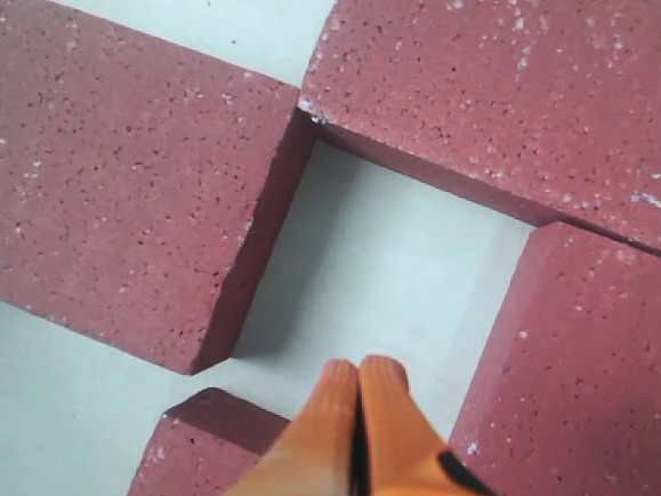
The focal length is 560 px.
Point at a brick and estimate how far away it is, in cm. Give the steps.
Location: (153, 157)
Opposite edges: (68, 325), (166, 43)
Size in pixels = √((166 - 68)² + (325 - 43)²) = 299 px
Physical size ≈ 11.4 cm
Depth = focal length · physical size / size in pixels = 560 · 11.4 / 299 = 21.4 cm
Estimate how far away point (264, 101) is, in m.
0.210
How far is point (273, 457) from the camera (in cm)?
7.8
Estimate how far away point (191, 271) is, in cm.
21.2
